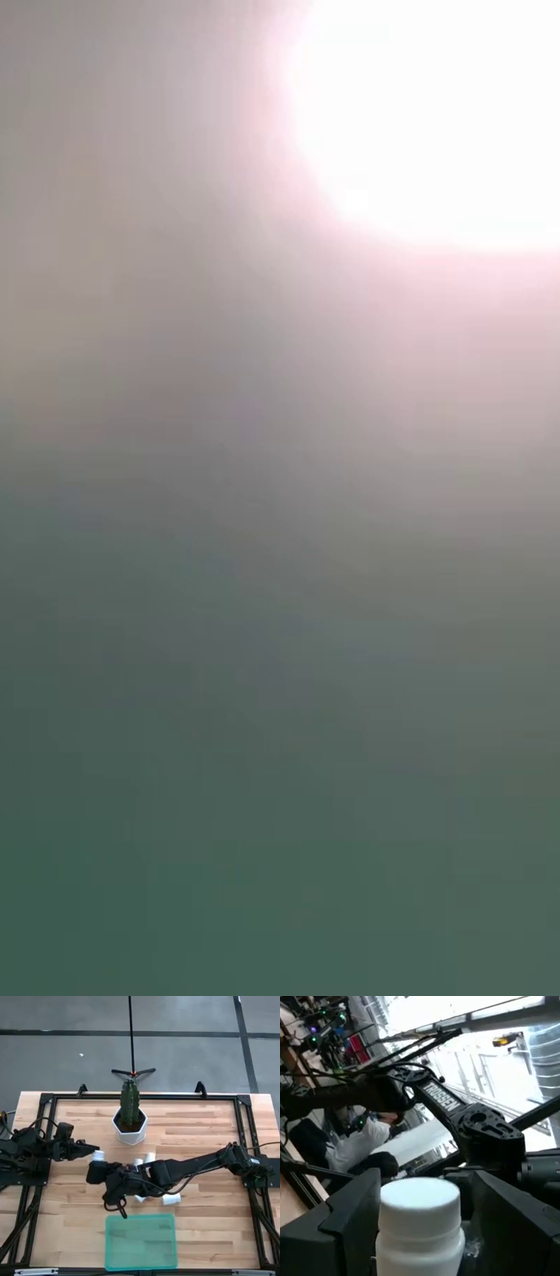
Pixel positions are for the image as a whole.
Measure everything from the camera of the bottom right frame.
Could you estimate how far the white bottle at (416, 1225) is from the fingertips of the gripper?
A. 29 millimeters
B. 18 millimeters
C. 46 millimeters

B. 18 millimeters

